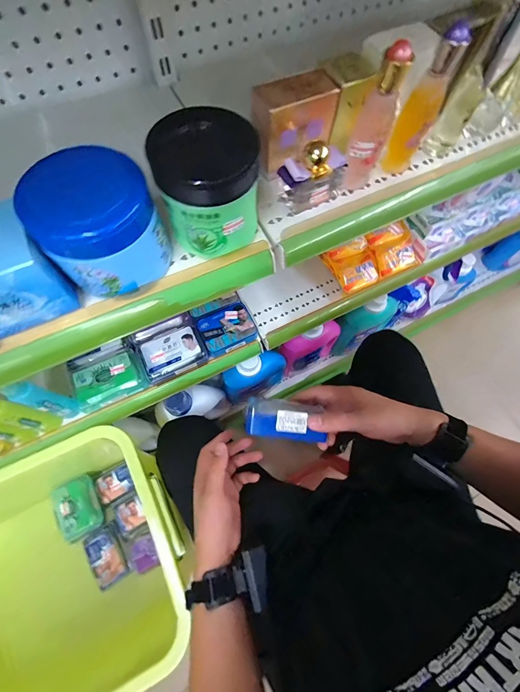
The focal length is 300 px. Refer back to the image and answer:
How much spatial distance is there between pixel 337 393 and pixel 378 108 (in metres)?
0.327

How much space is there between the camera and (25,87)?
1.287 feet

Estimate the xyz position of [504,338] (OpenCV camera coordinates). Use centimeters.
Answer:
(126.2, -3.9, 156.3)

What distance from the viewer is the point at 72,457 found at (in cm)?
71.7

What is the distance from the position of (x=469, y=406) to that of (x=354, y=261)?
1.724m

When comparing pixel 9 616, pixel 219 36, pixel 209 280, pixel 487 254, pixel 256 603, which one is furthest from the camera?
pixel 487 254

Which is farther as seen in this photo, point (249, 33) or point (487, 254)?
point (487, 254)

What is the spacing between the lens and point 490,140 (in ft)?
1.387

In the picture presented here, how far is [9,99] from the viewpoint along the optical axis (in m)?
0.396

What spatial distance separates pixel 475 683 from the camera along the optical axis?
0.200 metres

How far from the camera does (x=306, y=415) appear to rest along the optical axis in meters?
0.402

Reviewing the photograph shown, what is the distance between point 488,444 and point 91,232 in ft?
1.620

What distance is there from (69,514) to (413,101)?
2.939 ft

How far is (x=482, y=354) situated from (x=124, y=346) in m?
1.838

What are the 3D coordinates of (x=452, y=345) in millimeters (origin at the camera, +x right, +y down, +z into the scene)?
(1060, -1, 1666)

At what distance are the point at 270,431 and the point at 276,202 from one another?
0.943ft

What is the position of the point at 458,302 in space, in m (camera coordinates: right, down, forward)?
(0.954, -0.210, 1.452)

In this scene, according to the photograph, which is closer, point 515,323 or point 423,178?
point 423,178

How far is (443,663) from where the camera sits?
0.718 feet

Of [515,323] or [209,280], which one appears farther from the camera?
[515,323]

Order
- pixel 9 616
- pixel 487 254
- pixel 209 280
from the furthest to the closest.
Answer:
1. pixel 487 254
2. pixel 9 616
3. pixel 209 280

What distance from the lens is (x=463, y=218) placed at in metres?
0.675

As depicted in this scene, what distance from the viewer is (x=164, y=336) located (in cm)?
54.9
